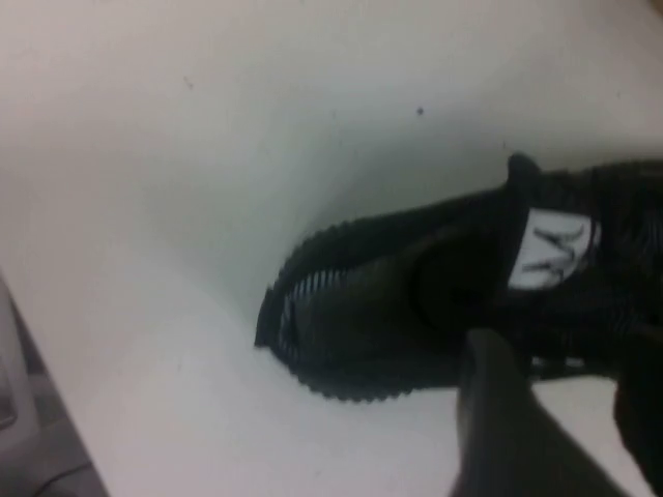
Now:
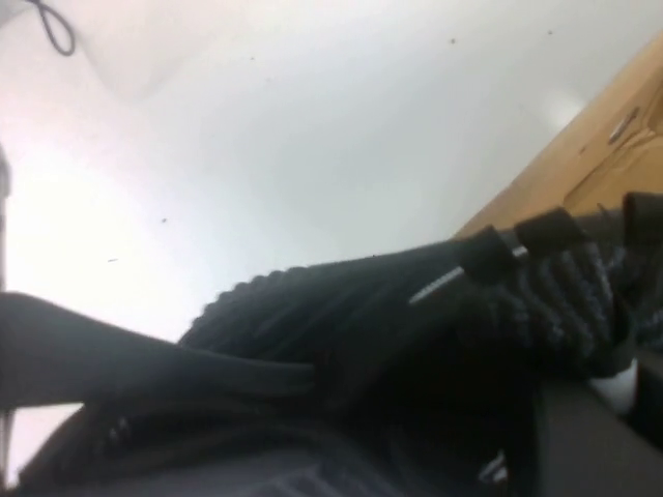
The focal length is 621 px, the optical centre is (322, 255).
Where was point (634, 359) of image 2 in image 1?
on the gripper
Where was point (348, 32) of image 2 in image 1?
out of view
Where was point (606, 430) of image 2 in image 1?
on the gripper
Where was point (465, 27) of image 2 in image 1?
out of view
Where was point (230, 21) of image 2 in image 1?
out of view
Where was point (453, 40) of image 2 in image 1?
out of view
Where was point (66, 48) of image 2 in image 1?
out of view
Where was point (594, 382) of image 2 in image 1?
on the gripper
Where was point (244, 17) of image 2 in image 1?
out of view
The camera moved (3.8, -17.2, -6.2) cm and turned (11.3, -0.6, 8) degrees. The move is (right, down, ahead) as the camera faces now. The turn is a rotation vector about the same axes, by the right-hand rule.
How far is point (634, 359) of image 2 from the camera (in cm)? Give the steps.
Match in image 1: it moves with the camera, so can't triangulate
Estimated depth ~ 9.9 cm
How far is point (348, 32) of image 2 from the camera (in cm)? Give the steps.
Match in image 1: out of view, so can't triangulate
Estimated depth ~ 52.9 cm
